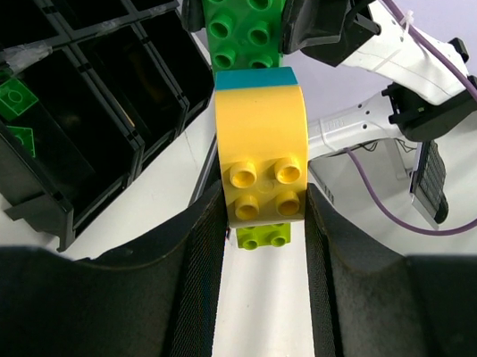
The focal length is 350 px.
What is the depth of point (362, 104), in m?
0.534
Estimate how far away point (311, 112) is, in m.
0.922
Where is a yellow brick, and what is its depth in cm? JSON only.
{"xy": [262, 153], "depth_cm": 12.3}
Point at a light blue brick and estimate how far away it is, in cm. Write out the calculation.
Position in the image: (255, 78)
Opposite edges: (215, 81), (295, 75)
Size in pixels = √((295 - 215)² + (81 - 75)²) = 80 px
True size ≈ 3.0 cm
Depth = focal length × true size / size in pixels = 350 × 3.0 / 80 = 13.1 cm
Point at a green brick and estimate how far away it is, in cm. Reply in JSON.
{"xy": [241, 10], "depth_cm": 13.1}
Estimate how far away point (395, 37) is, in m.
0.361
